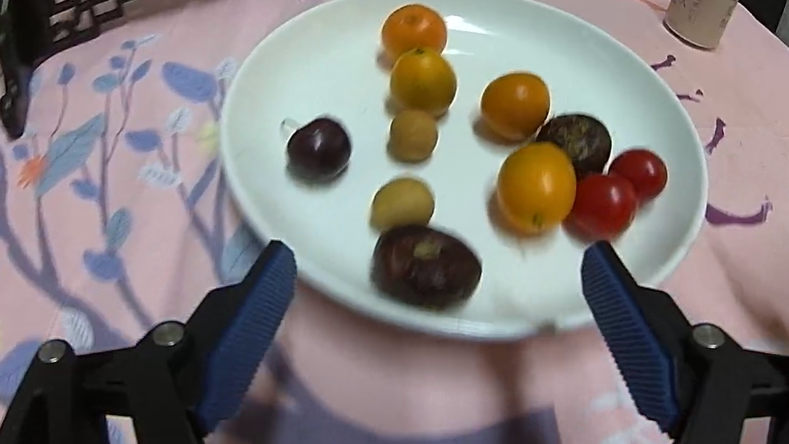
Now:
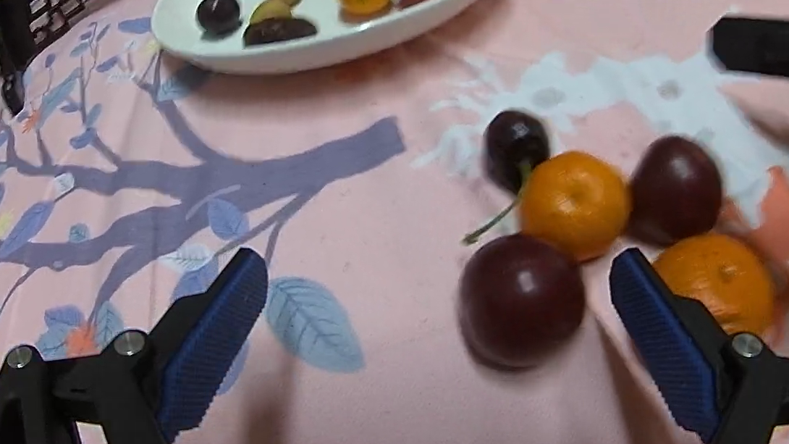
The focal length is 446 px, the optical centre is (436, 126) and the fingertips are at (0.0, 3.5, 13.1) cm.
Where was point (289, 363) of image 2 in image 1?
out of view
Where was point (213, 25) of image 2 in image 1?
[310, 165]
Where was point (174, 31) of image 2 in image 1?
[254, 153]
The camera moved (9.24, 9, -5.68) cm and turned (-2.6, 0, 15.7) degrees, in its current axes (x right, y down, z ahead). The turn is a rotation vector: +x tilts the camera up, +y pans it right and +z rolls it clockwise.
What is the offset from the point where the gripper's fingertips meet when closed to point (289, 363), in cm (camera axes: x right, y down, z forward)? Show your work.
Same point in image 1: out of view, so can't triangulate
Estimated depth ≈ 12.8 cm
Right of the camera ≈ -4.9 cm
Down from the camera ≈ 7.9 cm
Offset = (right, down, depth) - fingertips = (-4.9, 7.9, 12.8) - (0.0, 3.5, 13.1) = (-4.9, 4.4, -0.3) cm
Between the fingers? no
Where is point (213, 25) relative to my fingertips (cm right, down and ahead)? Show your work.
Same point in image 1: (310, 165)
Lens distortion: too large to triangulate
Estimated depth ≈ 25.4 cm
Right of the camera ≈ -14.2 cm
Down from the camera ≈ -6.4 cm
Offset = (right, down, depth) - fingertips = (-14.2, -6.4, 25.4) - (0.0, 3.5, 13.1) = (-14.2, -9.9, 12.3) cm
Between the fingers? no
